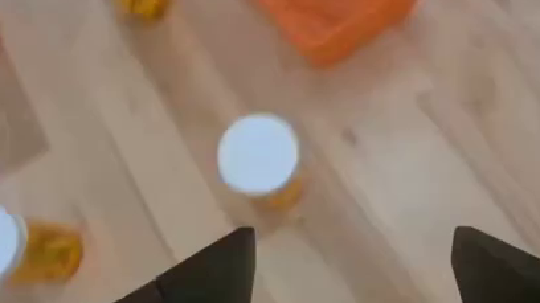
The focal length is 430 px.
Operator: width of the white cap at pixel (257, 146)? A rough figure will do. Tell me briefly.
Robot: Looks like 44mm.
Operator: What depth does the camera see the white cap at pixel (257, 146) at? A rough figure will do. Tell me briefly.
Robot: Close to 233mm.
